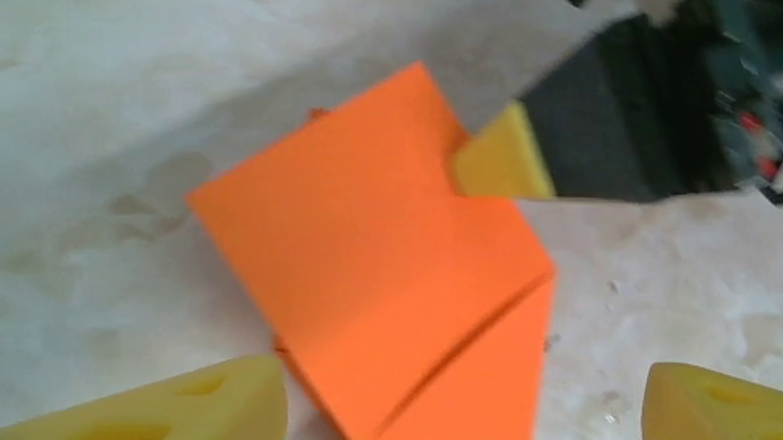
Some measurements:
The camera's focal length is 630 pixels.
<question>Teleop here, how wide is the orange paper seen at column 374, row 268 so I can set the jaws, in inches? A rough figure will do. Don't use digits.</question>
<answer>Three inches</answer>
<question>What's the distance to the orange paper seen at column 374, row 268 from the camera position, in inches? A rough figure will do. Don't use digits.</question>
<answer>Eight inches</answer>
